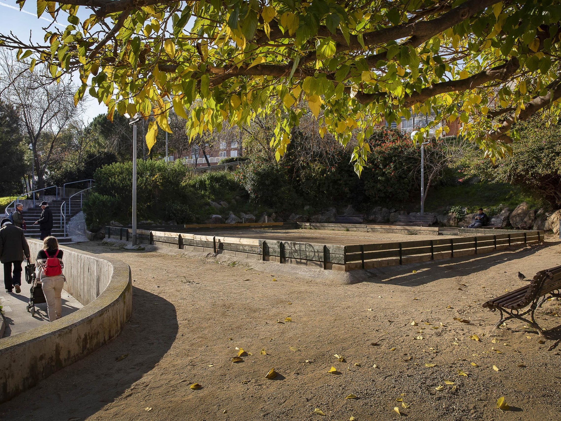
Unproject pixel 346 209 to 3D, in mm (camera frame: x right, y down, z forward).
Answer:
(5197, -59, 34012)

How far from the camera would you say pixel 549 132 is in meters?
18.2

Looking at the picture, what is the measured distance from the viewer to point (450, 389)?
3573mm

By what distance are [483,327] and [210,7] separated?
4.95 meters

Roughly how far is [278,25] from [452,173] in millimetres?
33466

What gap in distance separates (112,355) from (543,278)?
4.85 meters

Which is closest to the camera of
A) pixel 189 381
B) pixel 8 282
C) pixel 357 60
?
pixel 357 60

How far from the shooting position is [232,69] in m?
4.19

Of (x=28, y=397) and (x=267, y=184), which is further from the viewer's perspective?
(x=267, y=184)

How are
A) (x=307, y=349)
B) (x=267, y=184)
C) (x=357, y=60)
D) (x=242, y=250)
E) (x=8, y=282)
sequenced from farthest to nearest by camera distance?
1. (x=267, y=184)
2. (x=242, y=250)
3. (x=8, y=282)
4. (x=307, y=349)
5. (x=357, y=60)

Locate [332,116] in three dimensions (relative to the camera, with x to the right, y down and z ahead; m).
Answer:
(0.69, -1.23, 5.66)

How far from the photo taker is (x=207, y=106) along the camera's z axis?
436cm

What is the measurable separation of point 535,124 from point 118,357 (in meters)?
20.6

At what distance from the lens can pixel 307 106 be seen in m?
24.6

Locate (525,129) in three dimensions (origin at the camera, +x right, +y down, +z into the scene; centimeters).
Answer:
(1140, -378, 1997)

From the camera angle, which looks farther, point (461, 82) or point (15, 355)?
point (461, 82)

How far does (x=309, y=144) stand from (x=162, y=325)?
23984 mm

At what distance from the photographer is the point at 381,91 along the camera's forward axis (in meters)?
6.32

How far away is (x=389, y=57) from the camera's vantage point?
3.52 m

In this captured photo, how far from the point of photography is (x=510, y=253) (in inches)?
554

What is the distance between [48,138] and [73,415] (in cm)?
4481

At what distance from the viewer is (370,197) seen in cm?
3410

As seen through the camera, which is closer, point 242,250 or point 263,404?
point 263,404
